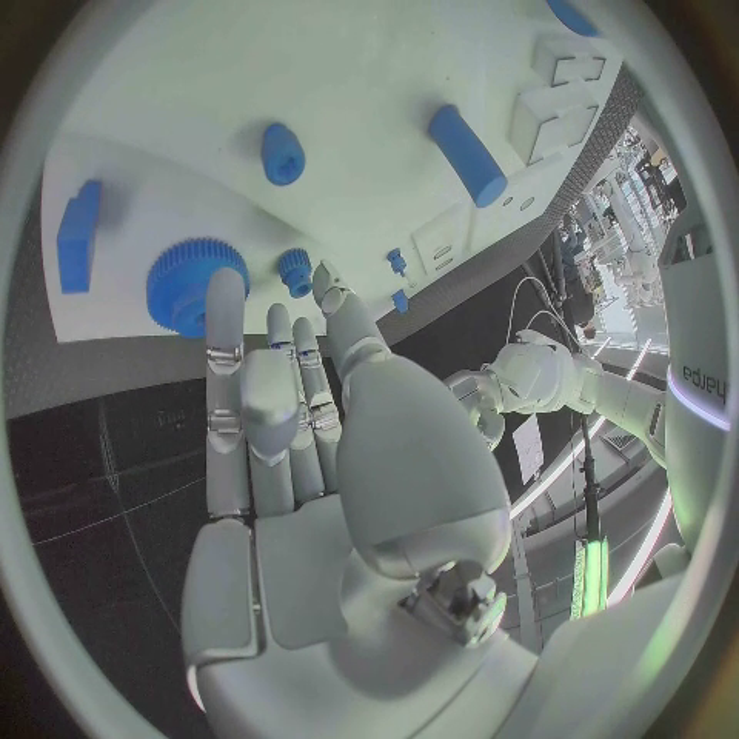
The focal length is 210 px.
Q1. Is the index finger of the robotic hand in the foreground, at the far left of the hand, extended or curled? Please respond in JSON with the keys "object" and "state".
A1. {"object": "index finger", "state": "extended"}

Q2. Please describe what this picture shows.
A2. A grey robotic hand reaches towards a pale work surface on which several blue parts, including gears and a cylinder, are laid out, with another robotic arm visible to the right.

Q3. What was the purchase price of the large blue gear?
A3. The price of the gear cannot be determined from the photo.

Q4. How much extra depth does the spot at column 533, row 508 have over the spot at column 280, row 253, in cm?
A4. about 193.1 centimeters

